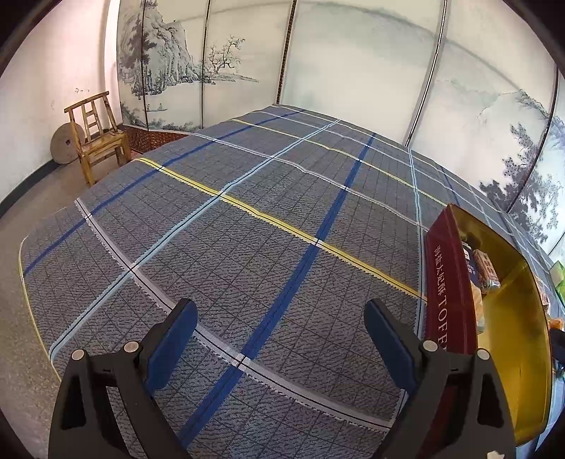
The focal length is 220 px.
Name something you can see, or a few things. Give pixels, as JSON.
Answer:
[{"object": "wooden chair", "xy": [97, 134]}]

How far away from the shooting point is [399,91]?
49.8cm

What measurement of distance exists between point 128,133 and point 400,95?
1872 mm

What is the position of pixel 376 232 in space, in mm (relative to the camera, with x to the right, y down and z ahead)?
(95, -7, 201)

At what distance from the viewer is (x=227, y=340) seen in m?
0.12

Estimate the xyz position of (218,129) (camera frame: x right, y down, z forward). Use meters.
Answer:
(-0.111, -0.197, 0.342)

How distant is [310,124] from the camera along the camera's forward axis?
0.43 m

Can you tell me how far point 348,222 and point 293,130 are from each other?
26.3cm

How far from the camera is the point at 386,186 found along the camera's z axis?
27.8cm

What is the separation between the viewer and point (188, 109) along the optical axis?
3.228 ft

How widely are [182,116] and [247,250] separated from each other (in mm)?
1260

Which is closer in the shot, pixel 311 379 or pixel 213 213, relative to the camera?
pixel 311 379

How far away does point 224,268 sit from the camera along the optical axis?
14.9 centimetres

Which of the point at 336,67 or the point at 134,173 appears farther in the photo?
the point at 336,67

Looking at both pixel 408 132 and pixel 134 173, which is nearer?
pixel 134 173

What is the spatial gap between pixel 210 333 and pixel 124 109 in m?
1.89

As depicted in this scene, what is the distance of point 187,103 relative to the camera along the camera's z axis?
0.95 metres

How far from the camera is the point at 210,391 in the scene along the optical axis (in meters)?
0.09
